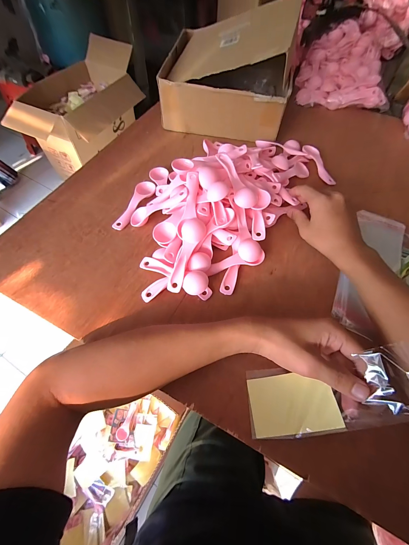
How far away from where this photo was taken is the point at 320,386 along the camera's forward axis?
257mm

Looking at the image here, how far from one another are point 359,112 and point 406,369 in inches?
26.16

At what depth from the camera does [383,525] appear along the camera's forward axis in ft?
0.764

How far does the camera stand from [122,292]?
35.3 cm

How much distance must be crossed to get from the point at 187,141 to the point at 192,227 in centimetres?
30.1

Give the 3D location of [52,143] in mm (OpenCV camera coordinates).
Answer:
(-1040, -888, 1652)

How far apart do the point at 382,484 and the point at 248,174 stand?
45.4 cm

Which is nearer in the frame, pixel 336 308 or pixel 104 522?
pixel 336 308

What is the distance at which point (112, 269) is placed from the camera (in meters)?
0.375

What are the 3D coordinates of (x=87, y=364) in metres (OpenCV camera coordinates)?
(-0.120, 0.095, 0.249)

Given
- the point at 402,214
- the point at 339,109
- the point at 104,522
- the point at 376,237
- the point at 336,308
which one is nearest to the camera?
the point at 336,308

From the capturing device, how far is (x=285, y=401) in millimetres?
269

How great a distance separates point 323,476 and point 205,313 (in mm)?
216

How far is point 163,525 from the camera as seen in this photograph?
1.216ft

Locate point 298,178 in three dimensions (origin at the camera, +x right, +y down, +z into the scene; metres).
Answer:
(0.188, -0.187, 0.480)

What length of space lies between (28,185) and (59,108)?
0.731 meters

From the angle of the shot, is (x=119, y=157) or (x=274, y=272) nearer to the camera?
(x=274, y=272)

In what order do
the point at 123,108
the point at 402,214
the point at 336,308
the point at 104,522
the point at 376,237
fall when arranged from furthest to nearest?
the point at 123,108
the point at 104,522
the point at 402,214
the point at 376,237
the point at 336,308

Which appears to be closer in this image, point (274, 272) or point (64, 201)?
point (274, 272)

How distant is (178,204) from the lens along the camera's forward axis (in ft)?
1.246

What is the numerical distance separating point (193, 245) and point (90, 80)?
2380 mm

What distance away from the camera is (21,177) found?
6.817 ft

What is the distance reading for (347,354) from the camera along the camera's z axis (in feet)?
0.808
